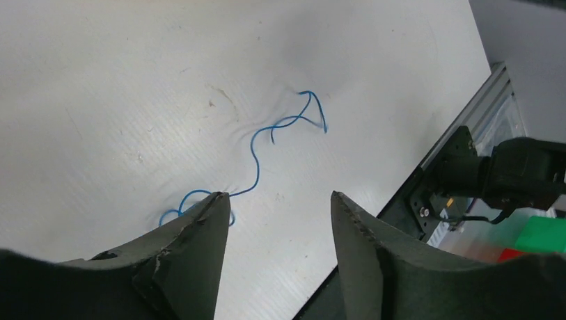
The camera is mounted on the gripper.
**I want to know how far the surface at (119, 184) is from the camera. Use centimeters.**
24

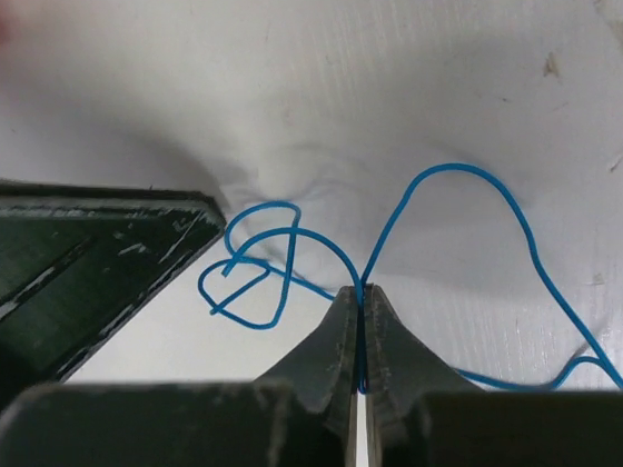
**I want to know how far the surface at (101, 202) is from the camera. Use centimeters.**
14

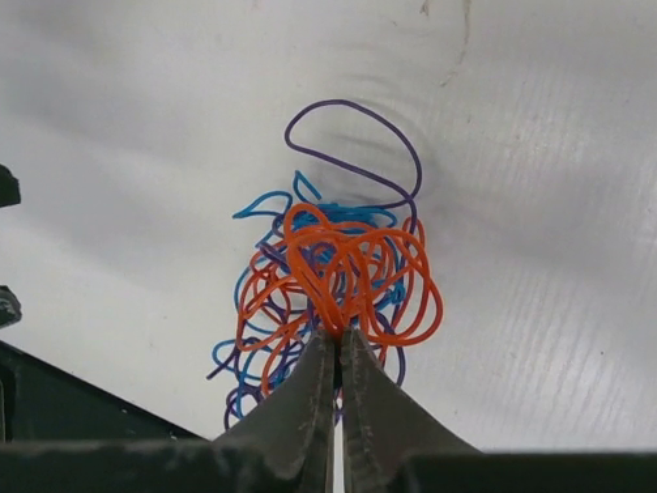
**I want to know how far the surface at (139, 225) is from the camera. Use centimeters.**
31

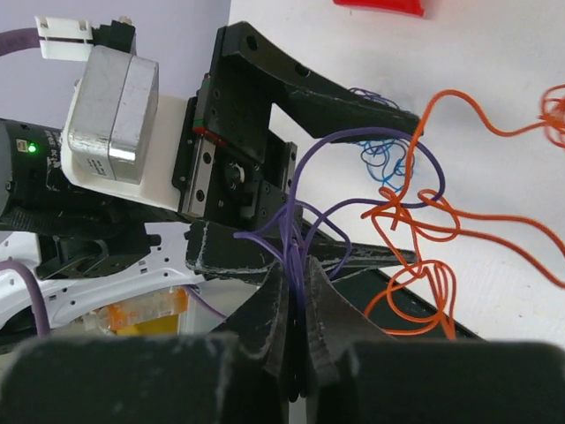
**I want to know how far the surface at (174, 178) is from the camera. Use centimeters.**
19

